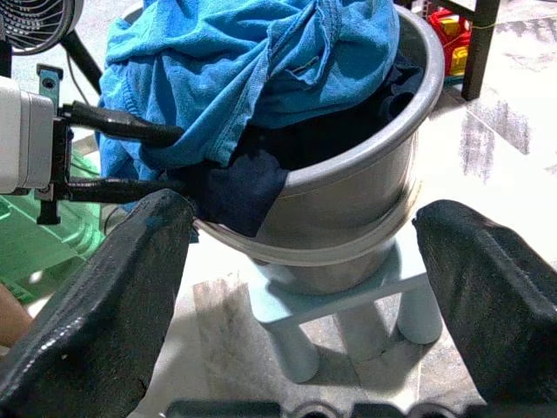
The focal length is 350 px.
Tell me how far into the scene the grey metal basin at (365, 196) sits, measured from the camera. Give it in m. Somewhere near 0.310 metres.
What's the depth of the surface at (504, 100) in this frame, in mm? Maybe 1012 millimetres.
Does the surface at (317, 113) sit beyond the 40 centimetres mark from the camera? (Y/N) N
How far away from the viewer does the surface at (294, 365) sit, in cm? It's about 65.5 centimetres away.
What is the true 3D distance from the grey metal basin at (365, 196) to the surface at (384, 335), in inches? About 20.3 inches, straight-line.
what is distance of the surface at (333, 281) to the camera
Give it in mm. The depth is 490 millimetres.
